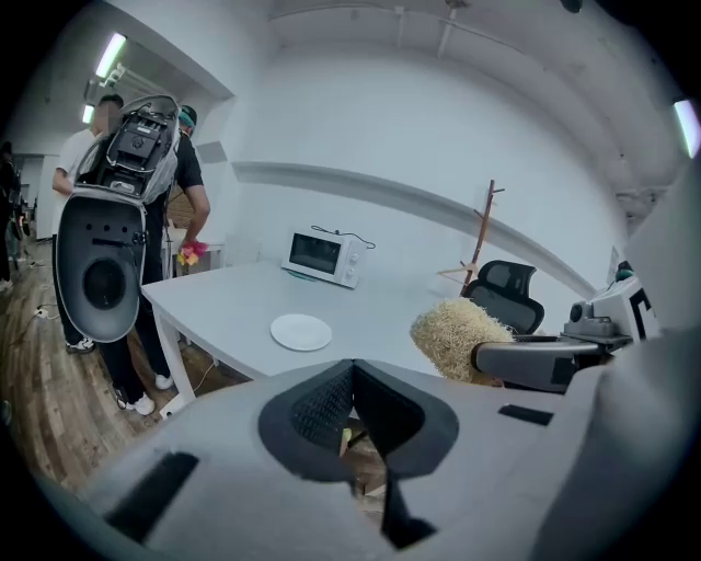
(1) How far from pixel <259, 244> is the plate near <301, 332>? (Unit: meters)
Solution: Approx. 0.931 meters.
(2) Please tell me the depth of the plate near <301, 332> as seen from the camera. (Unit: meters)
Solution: Approx. 0.386 meters.
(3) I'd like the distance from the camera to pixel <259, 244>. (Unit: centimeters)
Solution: Approx. 105.7 centimeters.
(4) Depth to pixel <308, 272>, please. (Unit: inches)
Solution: Approx. 33.5 inches.
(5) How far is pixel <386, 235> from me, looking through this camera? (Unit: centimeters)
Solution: Approx. 121.8 centimeters.
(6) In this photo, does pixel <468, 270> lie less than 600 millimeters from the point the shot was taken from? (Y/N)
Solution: N.
